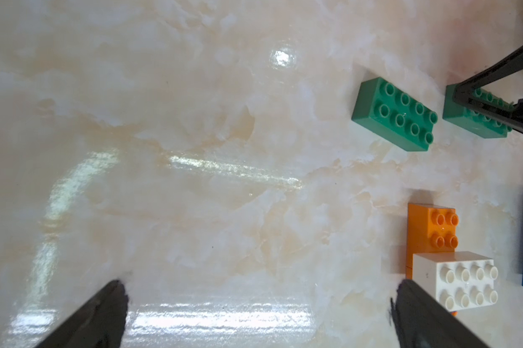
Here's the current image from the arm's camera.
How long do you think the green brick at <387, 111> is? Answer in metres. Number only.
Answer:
0.068
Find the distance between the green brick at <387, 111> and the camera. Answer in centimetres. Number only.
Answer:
20.7
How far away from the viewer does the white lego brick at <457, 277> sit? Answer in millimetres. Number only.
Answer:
199
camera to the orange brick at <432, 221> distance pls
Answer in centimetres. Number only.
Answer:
22.2
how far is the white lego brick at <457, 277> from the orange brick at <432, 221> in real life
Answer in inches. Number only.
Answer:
1.5
